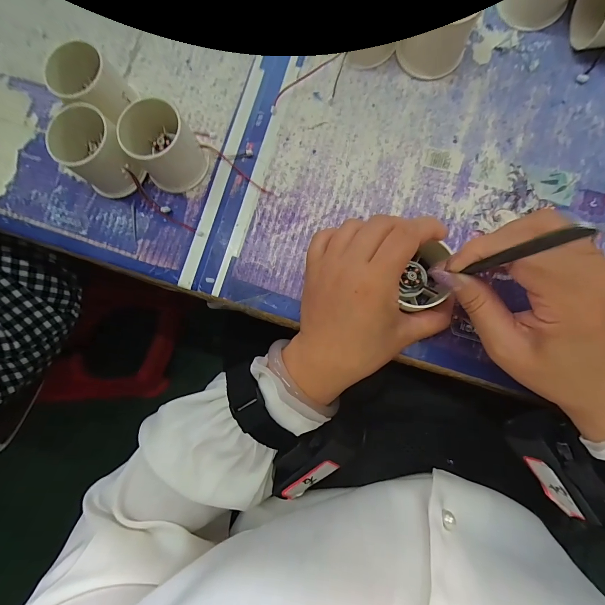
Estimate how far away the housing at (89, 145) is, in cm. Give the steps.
Edge pixels: (55, 114), (134, 192)
Physical span ≈ 9.2 cm
Span in pixels = √((134 − 55)² + (192 − 114)²) = 111 px
Focal length ≈ 320 px
Distance = focal length × physical span / span in pixels = 320 × 9.2 / 111 = 26.5 cm
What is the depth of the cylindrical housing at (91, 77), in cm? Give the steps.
Edge pixels: (53, 51), (119, 116)
Physical span ≈ 8.0 cm
Span in pixels = √((119 − 53)² + (116 − 51)²) = 93 px
Distance = focal length × physical span / span in pixels = 320 × 8.0 / 93 = 27.5 cm
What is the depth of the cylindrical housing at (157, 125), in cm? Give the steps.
Edge pixels: (128, 106), (200, 182)
Physical span ≈ 8.8 cm
Span in pixels = √((200 − 128)² + (182 − 106)²) = 105 px
Distance = focal length × physical span / span in pixels = 320 × 8.8 / 105 = 26.8 cm
